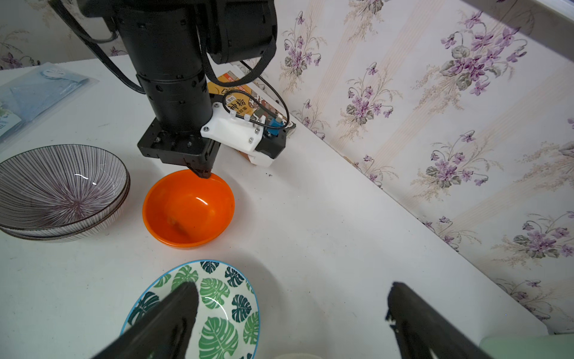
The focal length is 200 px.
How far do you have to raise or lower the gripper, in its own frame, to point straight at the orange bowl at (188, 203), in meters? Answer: Down 0.088 meters.
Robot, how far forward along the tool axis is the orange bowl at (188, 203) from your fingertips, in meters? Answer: 0.205 meters.
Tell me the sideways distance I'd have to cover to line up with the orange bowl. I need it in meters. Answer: Left 0.162 meters.
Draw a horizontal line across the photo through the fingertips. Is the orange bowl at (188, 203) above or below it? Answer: Above.
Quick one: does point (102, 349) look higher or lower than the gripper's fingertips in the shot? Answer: Lower.
